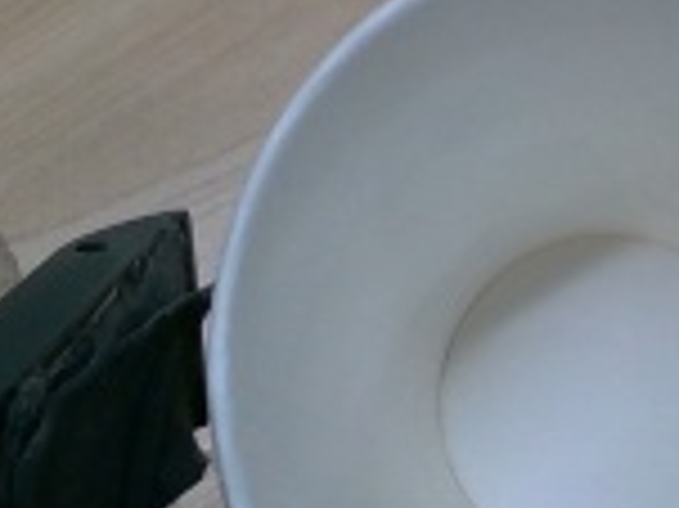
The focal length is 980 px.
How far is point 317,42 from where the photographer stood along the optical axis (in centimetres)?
17.5

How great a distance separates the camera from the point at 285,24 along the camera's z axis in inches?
6.93

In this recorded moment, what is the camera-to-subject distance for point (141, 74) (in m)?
0.178

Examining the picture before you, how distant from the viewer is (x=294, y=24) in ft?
0.577

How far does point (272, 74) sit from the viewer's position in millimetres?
174

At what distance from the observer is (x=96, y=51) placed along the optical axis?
180mm

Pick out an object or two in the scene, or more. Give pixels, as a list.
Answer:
- single paper cup (658, 366)

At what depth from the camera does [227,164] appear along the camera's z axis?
0.171 metres
